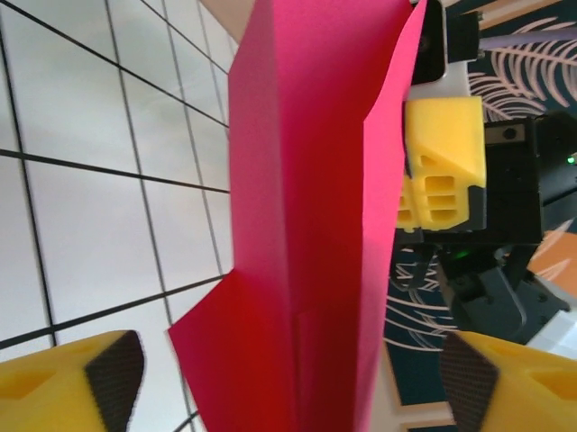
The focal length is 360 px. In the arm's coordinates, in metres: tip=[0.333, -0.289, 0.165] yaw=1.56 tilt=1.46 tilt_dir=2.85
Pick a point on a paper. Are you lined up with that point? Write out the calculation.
Paper: at (277, 348)
Where the gripper would land if it went straight down: (292, 347)
Gap right in the picture ≈ -0.005 m
Gap up in the picture ≈ -0.002 m
Picture right, in the arm's axes = (cos(yaw), sin(yaw)) = (cos(1.56), sin(1.56)) = (0.011, 1.000)
Picture up, in the arm's axes = (-sin(yaw), cos(yaw)) = (-1.000, 0.011)
Move = gap right * picture right + gap up * picture up = -0.005 * (0.011, 1.000) + (-0.002) * (-1.000, 0.011) = (0.002, -0.005) m
New position = tip + move = (0.333, -0.289) + (0.002, -0.005) = (0.335, -0.294) m
Length of the move = sqrt(0.002^2 + (-0.005)^2) = 0.005 m
Lined up (within 0.02 m)? 0.005 < 0.02, so yes
